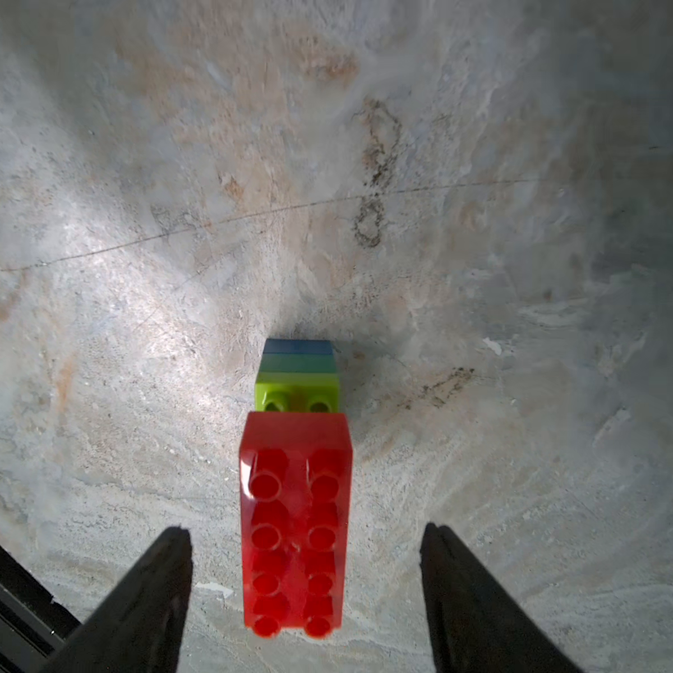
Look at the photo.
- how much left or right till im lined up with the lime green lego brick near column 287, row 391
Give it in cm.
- left by 0.4cm
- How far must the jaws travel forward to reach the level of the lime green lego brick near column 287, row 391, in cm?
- 6.0cm
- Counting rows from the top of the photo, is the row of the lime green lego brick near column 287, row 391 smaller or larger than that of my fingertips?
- smaller
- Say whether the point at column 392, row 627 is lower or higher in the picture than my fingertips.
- lower
